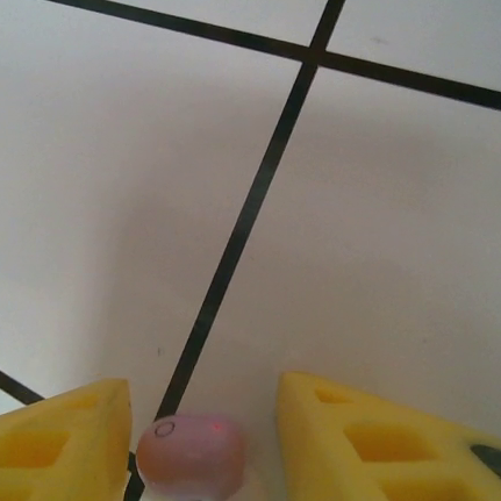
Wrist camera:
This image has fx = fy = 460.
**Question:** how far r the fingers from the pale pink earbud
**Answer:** 1.1 centimetres

